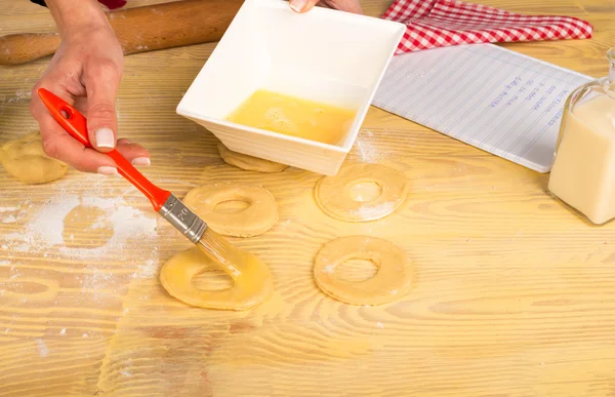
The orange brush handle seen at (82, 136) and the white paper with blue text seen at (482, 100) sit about 37 centimeters from each other.
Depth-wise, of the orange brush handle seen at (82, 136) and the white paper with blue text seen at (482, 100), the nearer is the orange brush handle.
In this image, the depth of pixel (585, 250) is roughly 78 centimeters.
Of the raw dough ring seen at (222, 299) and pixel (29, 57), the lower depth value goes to the raw dough ring seen at (222, 299).
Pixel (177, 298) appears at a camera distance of 75 centimeters.
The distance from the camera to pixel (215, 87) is 85 centimeters.
